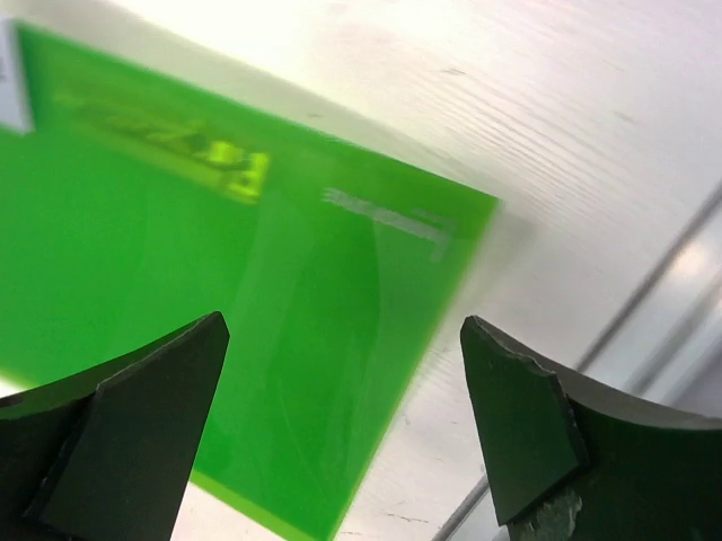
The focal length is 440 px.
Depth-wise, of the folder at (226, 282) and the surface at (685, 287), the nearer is the surface at (685, 287).
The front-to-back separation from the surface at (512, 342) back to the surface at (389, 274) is 11 centimetres.
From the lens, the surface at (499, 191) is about 21 centimetres away.
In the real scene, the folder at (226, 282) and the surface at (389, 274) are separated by 10 centimetres, point to point.
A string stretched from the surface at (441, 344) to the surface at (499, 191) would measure 8 centimetres.
